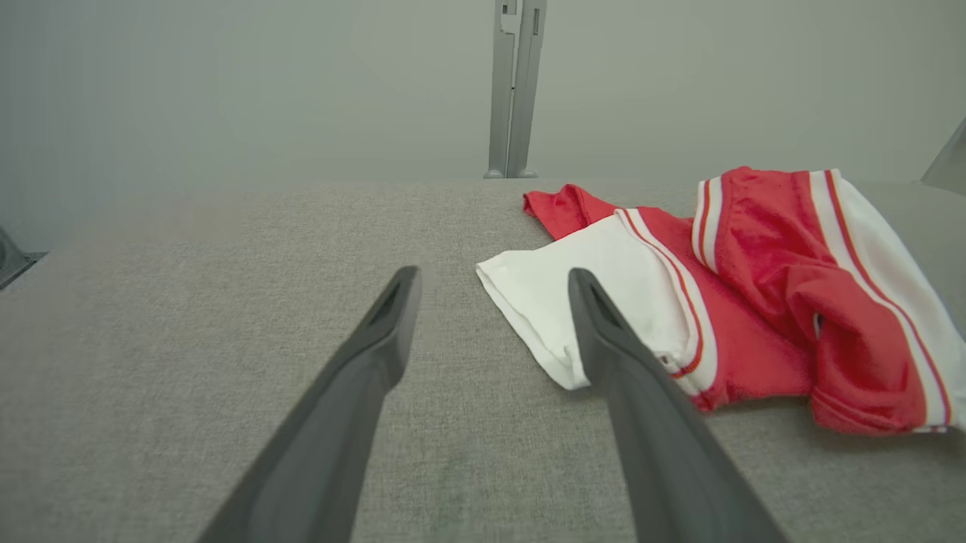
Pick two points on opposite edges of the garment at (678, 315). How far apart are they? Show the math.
Real size ≈ 18.0 cm
Endpoints: (480, 264), (801, 348)
Size in the image = √((801 - 480)² + (348 - 264)²) = 332 px
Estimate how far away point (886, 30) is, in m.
0.59
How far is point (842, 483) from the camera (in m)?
0.15
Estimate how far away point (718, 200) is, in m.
0.24
